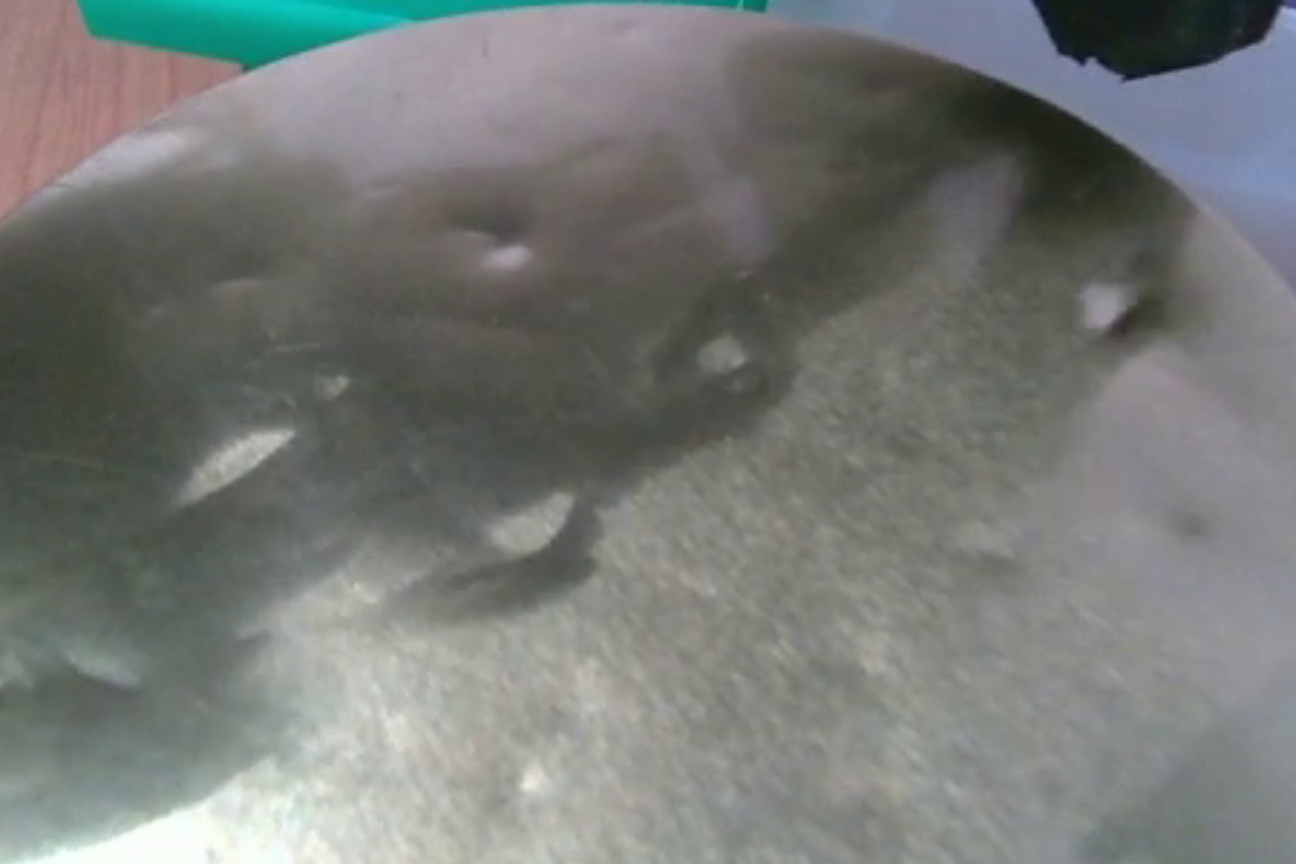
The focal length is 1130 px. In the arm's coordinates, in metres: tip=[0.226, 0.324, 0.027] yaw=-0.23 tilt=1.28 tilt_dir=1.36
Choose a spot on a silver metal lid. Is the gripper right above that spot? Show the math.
Silver metal lid: at (588, 557)
Where the gripper would land: (598, 818)
Gap right in the picture ≈ 0.001 m
Gap up in the picture ≈ -0.006 m (measured in the arm's xy plane; from this camera angle, the point appears above the landing spot)
Picture right, in the arm's axes = (cos(yaw), sin(yaw)) = (cos(-0.23), sin(-0.23)) = (0.974, -0.228)
Picture up, in the arm's axes = (-sin(yaw), cos(yaw)) = (0.228, 0.974)
Move = gap right × picture right + gap up × picture up = 0.001 × (0.974, -0.228) + (-0.006) × (0.228, 0.974) = (0.000, -0.006) m
New position = tip + move = (0.226, 0.324) + (0.000, -0.006) = (0.226, 0.318) m
Length of the move = √(0.000² + (-0.006)²) = 0.006 m
Lined up (within 0.02 m)? 0.006 < 0.02, so yes
